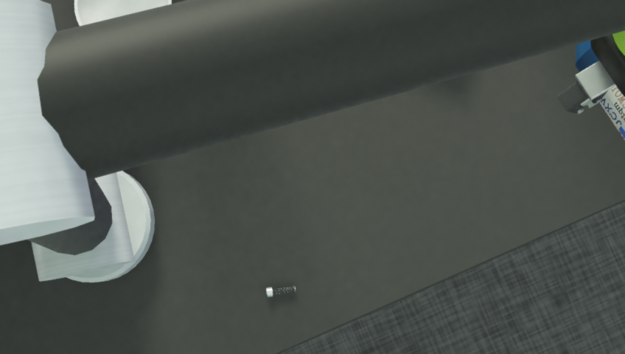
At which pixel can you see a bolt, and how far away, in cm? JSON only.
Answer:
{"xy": [275, 291], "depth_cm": 117.1}

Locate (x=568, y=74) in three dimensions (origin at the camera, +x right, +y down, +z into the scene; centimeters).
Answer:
(25.1, -10.1, 118.9)

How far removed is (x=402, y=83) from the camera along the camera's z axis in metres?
0.563

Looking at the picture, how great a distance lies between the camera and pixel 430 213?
1181mm

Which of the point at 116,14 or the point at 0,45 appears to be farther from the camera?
the point at 116,14

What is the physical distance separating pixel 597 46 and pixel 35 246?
20.71 inches

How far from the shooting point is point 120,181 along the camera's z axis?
1.153 metres

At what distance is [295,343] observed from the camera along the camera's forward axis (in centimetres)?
117.4

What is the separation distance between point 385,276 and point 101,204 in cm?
36.7

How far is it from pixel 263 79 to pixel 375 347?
52.29 inches

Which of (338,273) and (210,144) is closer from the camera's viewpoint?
(210,144)

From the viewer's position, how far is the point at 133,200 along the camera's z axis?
3.777 ft

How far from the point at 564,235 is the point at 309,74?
135.2cm

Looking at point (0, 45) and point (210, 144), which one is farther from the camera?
point (210, 144)

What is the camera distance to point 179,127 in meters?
0.523

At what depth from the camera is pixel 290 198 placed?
1.184 meters

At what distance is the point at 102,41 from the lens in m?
0.514

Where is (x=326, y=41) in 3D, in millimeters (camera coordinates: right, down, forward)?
(6, -59, 533)
